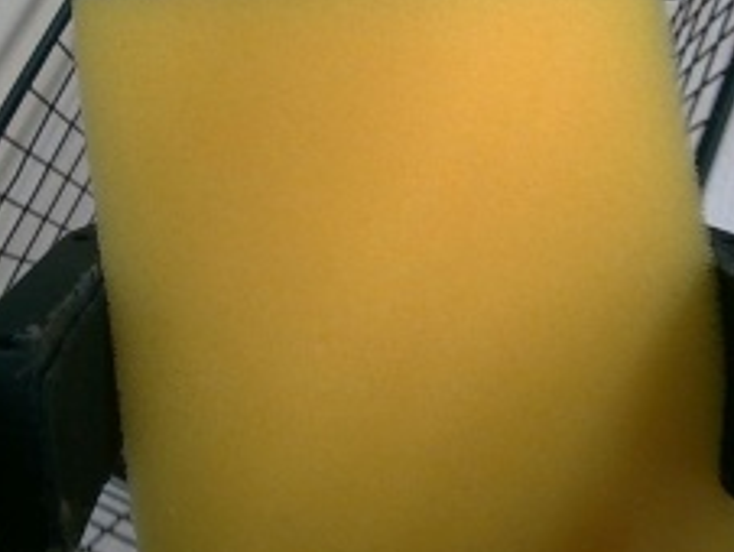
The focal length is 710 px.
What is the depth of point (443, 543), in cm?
7.5
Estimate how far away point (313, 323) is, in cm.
7.4
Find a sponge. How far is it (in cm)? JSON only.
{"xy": [404, 241], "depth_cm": 7.4}
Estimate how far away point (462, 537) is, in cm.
7.5
